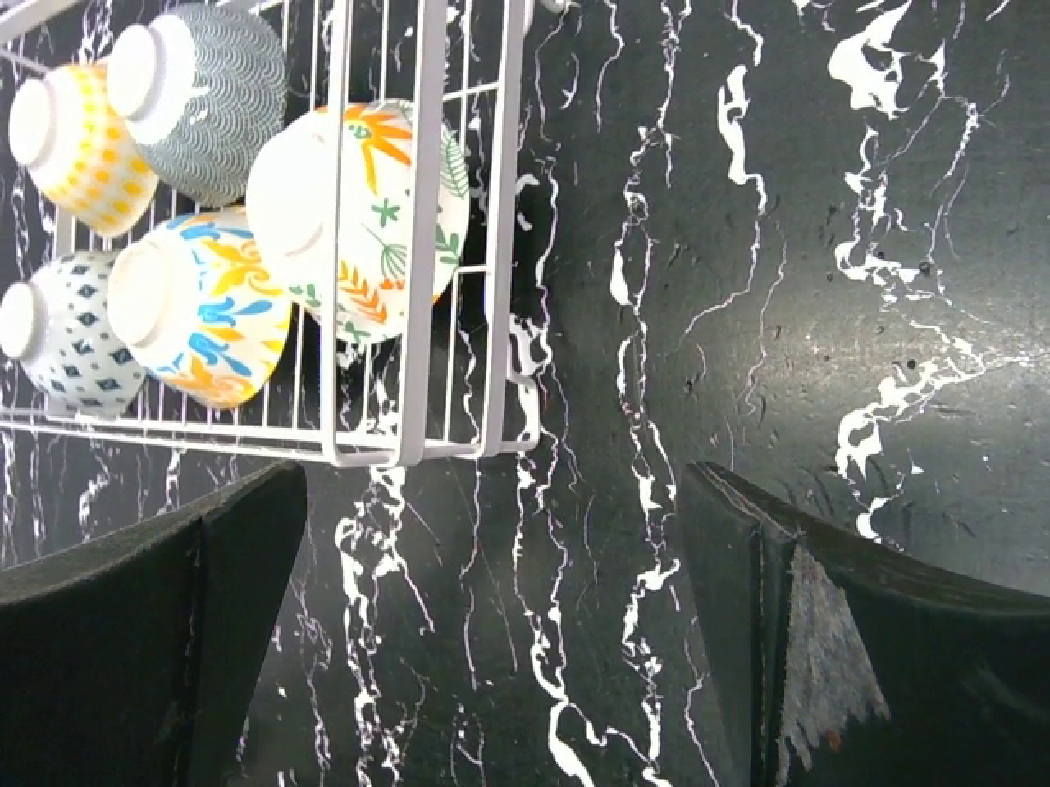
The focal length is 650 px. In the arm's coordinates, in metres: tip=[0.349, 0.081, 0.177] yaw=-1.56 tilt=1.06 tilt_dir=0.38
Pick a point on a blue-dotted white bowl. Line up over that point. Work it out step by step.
Blue-dotted white bowl: at (56, 332)
Going straight down, the gripper lands at: (697, 459)
Gap right in the image: about -0.367 m
Gap up in the image: about 0.076 m
Image right, in the arm's axes = (cos(yaw), sin(yaw)) = (cos(-1.56), sin(-1.56)) = (0.011, -1.000)
Image up, in the arm's axes = (-sin(yaw), cos(yaw)) = (1.000, 0.011)
Move = gap right * image right + gap up * image up = -0.367 * (0.011, -1.000) + 0.076 * (1.000, 0.011) = (0.072, 0.368) m
Target = tip + move = (0.349, 0.081) + (0.072, 0.368) = (0.421, 0.449) m
Length of the move = sqrt(0.072^2 + 0.368^2) = 0.375 m
Lined up already (within 0.02 m)? 0.375 >= 0.02, so no
